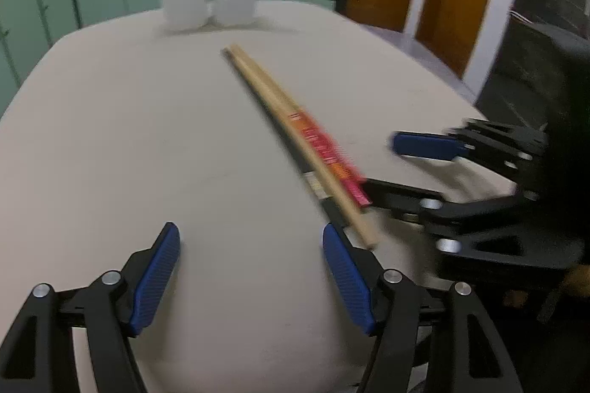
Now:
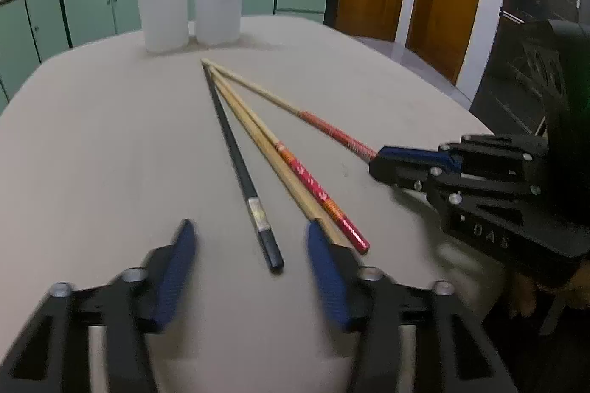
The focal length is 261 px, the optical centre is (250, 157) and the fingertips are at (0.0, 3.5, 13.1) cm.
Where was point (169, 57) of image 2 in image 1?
[185, 36]
